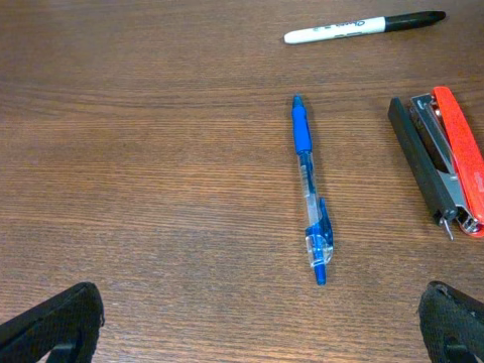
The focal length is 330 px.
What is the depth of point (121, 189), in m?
0.243
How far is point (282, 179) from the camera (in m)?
0.227
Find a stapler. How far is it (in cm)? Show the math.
Position in the image: (433, 131)
Edges: (417, 96), (479, 236)
Size in the image = √((479 - 417)² + (236 - 96)²) = 153 px
Real size ≈ 10.1 cm
Distance from the camera = focal length × real size / size in the image = 330 × 10.1 / 153 = 21.8 cm
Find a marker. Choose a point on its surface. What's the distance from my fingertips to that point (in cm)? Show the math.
Where the fingertips would meet: at (261, 297), depth ≈ 9.5 cm
Marker: at (381, 24), depth ≈ 28.0 cm
Ahead = object depth - fingertip depth = 28.0 - 9.5 = 18.5 cm
Right of the fingertips ≈ 10.1 cm
Down from the fingertips ≈ -16.9 cm
Total distance = √(ahead² + right² + down²) = √(18.5² + 10.1² + (-16.9)²) = 27.0 cm
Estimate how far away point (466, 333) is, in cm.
7.5
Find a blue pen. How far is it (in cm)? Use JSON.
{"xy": [319, 236], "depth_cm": 19.3}
